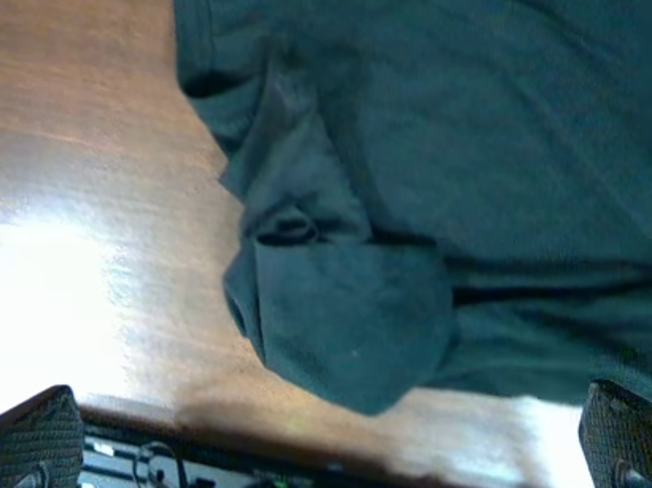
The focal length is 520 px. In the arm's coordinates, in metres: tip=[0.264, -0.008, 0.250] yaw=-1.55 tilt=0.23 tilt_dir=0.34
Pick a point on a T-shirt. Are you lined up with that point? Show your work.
T-shirt: pixel (522, 121)
Going straight down, the gripper lands at: (365, 188)
Gap right in the image ≈ 0.100 m
Gap up in the image ≈ 0.046 m
Image right, in the arm's axes = (cos(yaw), sin(yaw)) = (cos(-1.55), sin(-1.55)) = (0.021, -1.000)
Image up, in the arm's axes = (-sin(yaw), cos(yaw)) = (1.000, 0.021)
Move = gap right * image right + gap up * image up = 0.100 * (0.021, -1.000) + 0.046 * (1.000, 0.021) = (0.048, -0.099) m
Goal = tip + move = (0.264, -0.008) + (0.048, -0.099) = (0.312, -0.107) m
Distance to move = sqrt(0.048^2 + (-0.099)^2) = 0.110 m
Lined up (within 0.02 m)? 0.110 >= 0.02, so no
